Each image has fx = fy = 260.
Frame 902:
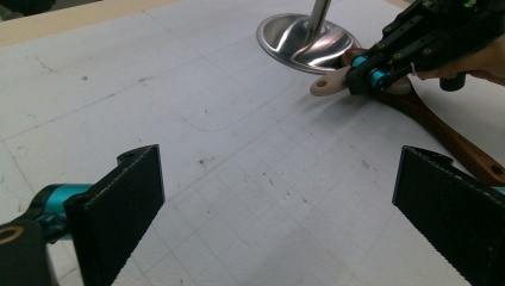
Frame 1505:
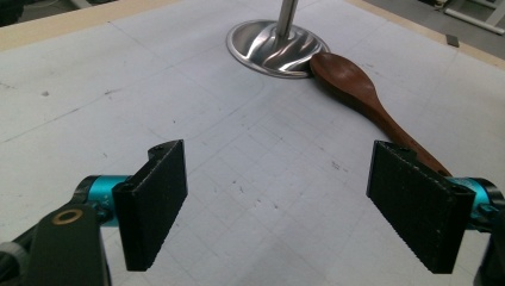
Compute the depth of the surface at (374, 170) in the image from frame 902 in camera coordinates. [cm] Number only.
23.3
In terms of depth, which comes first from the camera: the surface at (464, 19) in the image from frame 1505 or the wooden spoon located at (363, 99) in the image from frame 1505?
wooden spoon located at (363, 99) in the image from frame 1505
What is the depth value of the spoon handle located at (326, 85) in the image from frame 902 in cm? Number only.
25.9
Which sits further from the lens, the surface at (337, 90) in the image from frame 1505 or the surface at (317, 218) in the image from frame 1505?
surface at (337, 90) in the image from frame 1505
